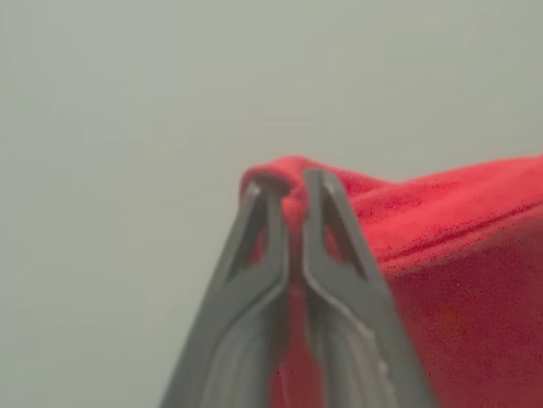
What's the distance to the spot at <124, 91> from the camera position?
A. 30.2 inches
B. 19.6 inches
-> B
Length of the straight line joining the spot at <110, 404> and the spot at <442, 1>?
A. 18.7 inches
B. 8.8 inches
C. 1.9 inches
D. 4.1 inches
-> A
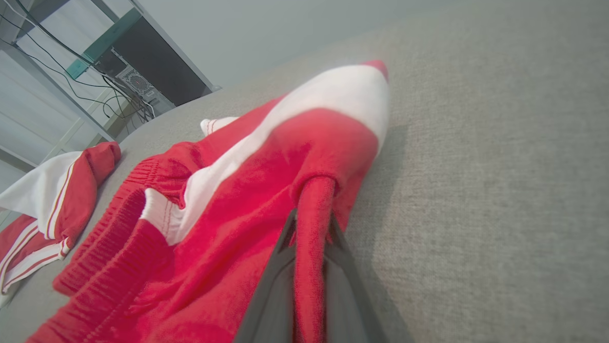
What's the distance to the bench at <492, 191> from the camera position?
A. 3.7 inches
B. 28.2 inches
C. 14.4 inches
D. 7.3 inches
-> A
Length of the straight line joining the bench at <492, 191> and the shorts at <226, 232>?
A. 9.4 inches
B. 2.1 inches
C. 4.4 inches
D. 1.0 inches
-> C
